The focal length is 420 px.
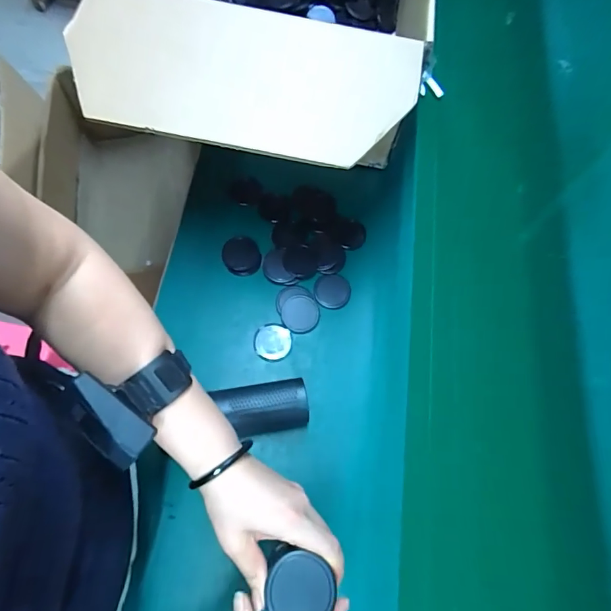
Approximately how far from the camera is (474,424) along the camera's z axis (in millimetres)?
677

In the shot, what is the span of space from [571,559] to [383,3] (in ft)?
3.169

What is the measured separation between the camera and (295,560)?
12.62 inches

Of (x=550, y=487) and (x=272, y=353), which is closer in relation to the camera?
(x=272, y=353)

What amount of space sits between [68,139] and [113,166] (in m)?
0.142

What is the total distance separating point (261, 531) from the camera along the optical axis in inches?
12.78

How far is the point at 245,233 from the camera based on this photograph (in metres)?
0.609

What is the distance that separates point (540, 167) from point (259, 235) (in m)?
1.007

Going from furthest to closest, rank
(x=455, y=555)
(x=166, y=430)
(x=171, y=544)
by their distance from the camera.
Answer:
1. (x=455, y=555)
2. (x=171, y=544)
3. (x=166, y=430)

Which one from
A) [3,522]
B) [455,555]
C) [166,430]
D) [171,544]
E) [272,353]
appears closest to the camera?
[3,522]

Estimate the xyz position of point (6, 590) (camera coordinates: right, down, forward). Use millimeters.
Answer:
(-133, 127, 186)

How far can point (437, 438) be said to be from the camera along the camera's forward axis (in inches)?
26.80

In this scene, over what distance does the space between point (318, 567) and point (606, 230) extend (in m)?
1.179

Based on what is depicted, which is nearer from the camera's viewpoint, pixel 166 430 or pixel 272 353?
pixel 166 430

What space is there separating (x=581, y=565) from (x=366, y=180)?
0.635m

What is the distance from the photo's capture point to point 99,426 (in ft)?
0.955

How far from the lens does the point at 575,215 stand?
114.9 cm

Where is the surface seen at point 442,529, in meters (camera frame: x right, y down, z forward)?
(0.206, 0.339, 0.628)

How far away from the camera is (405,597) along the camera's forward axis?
1.909ft

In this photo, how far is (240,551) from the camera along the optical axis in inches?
12.77

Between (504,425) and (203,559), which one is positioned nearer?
(203,559)

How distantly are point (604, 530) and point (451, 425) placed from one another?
0.781 feet

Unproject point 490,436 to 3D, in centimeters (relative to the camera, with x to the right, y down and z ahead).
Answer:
(29.7, 21.0, 66.9)
